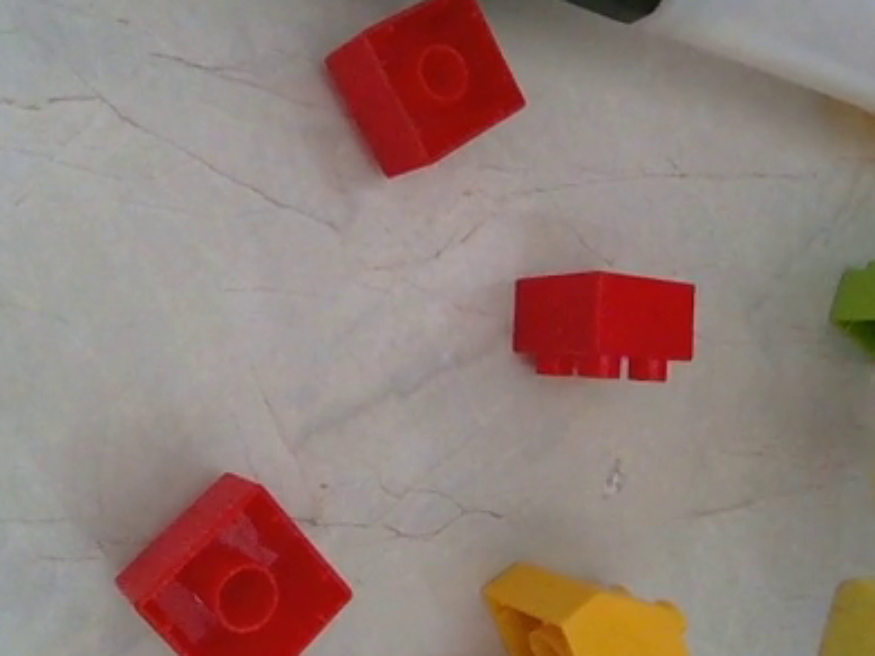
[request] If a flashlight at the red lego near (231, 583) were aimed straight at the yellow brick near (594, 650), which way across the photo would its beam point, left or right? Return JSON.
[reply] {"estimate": "right"}
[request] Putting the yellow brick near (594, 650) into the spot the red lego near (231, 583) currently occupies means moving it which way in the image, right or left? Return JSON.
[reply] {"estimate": "left"}
